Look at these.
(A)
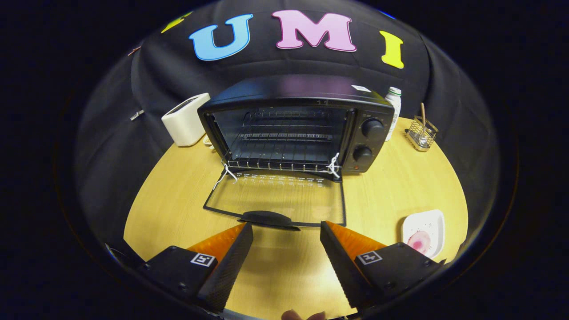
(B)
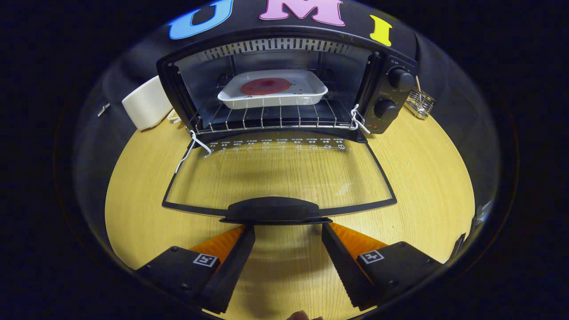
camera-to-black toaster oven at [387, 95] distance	141 millimetres.
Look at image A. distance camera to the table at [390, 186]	281 millimetres.
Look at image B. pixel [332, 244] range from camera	106 millimetres.
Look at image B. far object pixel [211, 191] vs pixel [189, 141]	Pixel [189, 141].
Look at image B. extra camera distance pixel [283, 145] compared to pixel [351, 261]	160 millimetres.
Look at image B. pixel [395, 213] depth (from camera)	160 millimetres.
